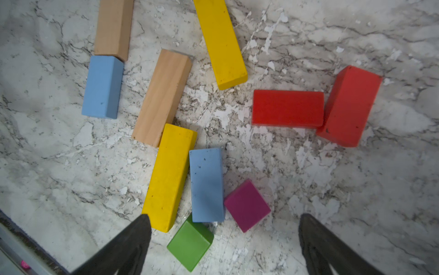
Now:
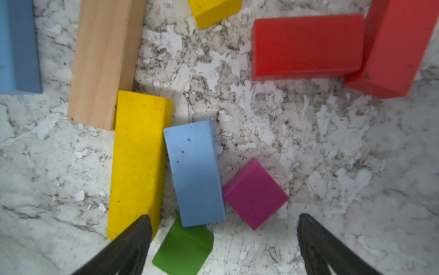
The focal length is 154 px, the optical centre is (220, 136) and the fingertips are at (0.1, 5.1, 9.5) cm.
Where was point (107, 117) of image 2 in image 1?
[155, 138]
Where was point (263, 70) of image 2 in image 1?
[258, 119]
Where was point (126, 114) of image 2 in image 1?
[167, 138]
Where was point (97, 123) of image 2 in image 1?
[149, 142]
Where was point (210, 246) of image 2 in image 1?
[210, 241]
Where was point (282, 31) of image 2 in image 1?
[271, 98]
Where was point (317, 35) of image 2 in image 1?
[293, 102]
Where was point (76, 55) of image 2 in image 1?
[144, 99]
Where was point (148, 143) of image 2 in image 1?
[178, 159]
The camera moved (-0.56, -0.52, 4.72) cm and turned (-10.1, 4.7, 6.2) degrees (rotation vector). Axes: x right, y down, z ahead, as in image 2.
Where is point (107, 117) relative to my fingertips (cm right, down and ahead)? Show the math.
Match in image 1: (155, 138)
Lens distortion: small
Corrected for the turn = (155, 138) rotated by (10.1, -4.7, -6.2) degrees = (138, 118)
Disparity in x = 138 - 107 = 31 px
Pixels from centre = 138 - 220 = -82 px
Depth = (focal length * move right - pixels from centre * move ahead) / disparity = (154 * (-0.56) - (-82) * 4.72) / 31 = (-86.24 - (-387.04)) / 31 = 300.8 / 31 = 9.7 cm
Right of the camera = (x - centre x) * depth / focal length = (107 - 220) * 9.7 / 154 = -7.1 cm
Down from the camera = (y - centre y) * depth / focal length = (117 - 136) * 9.7 / 154 = -1.2 cm
Offset = (right, down, depth) - fingertips = (-7.1, -1.2, 9.7) - (0.1, 5.1, 9.5) = (-7.2, -6.3, 0.2) cm
Is that point where the fingertips would close? no
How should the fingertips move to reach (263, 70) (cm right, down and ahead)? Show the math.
Match in image 1: (258, 119)
Lens distortion: small
Corrected for the turn = (258, 119) rotated by (10.1, -4.7, -6.2) degrees = (242, 88)
Disparity in x = 242 - 263 = -21 px
Pixels from centre = 242 - 220 = 22 px
Depth = (focal length * move right - pixels from centre * move ahead) / disparity = (154 * (-0.56) - 22 * 4.72) / (-21) = (-86.24 - 103.84) / (-21) = -190.08 / (-21) = 9.1 cm
Right of the camera: about 2.5 cm
Down from the camera: about -3.6 cm
Offset = (right, down, depth) - fingertips = (2.5, -3.6, 9.1) - (0.1, 5.1, 9.5) = (2.4, -8.7, -0.4) cm
Is that point where the fingertips would close? no
